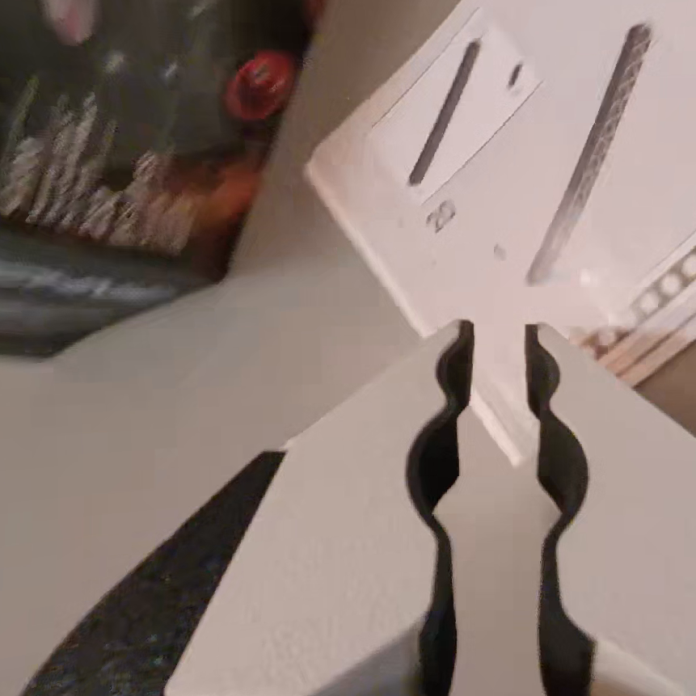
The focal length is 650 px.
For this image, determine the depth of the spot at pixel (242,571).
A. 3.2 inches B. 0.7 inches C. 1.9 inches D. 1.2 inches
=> A.
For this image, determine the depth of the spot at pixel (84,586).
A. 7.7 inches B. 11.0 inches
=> B.
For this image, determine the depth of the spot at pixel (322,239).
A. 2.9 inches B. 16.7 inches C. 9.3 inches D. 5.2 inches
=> C.
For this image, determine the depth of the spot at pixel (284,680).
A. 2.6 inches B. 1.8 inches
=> A.
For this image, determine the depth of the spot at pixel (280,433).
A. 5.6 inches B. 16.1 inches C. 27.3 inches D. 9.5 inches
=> D.
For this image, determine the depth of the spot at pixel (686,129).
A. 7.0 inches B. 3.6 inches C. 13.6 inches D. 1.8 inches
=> A.
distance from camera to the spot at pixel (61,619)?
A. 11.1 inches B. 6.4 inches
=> A.
